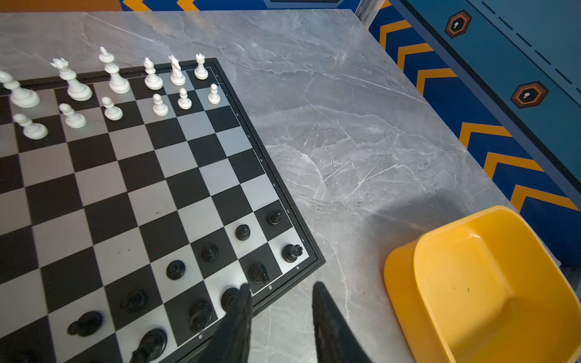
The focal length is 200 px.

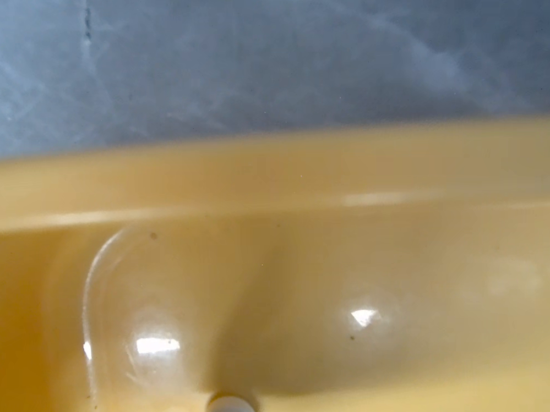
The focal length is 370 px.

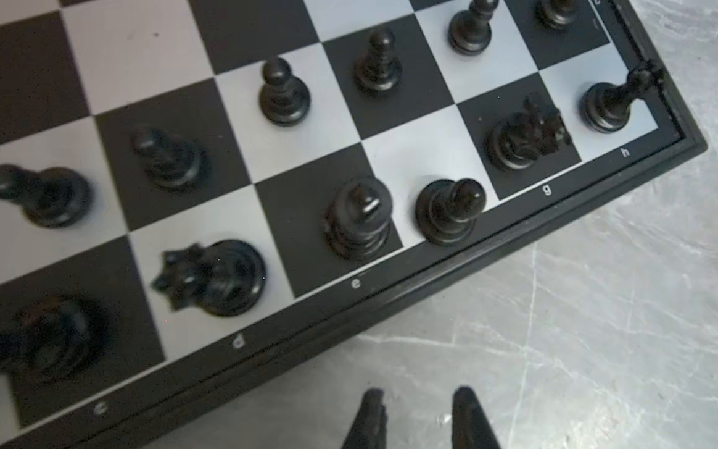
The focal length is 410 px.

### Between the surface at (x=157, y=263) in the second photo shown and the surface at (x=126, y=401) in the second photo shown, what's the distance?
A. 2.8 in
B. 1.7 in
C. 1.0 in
B. 1.7 in

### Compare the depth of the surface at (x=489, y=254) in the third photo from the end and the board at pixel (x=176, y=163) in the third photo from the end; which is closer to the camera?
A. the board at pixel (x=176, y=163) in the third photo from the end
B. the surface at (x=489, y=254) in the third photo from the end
A. the board at pixel (x=176, y=163) in the third photo from the end

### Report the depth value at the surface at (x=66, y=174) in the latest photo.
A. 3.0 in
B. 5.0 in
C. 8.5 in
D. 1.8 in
B. 5.0 in

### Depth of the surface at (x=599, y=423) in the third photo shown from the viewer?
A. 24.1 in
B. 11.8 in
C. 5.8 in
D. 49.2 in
C. 5.8 in

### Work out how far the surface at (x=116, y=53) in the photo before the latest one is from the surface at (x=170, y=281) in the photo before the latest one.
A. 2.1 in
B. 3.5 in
A. 2.1 in

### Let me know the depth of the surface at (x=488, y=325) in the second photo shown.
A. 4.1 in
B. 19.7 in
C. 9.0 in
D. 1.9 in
A. 4.1 in

